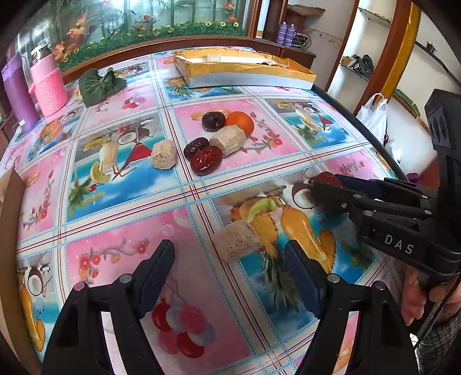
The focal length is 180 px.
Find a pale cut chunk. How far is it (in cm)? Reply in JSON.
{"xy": [238, 241], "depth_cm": 10.4}
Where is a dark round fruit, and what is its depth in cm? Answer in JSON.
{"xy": [213, 119], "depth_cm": 18.4}
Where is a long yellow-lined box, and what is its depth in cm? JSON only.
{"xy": [245, 77], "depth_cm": 26.9}
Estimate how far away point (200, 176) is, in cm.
16.1
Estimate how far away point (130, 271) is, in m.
0.107
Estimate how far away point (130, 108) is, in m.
0.217
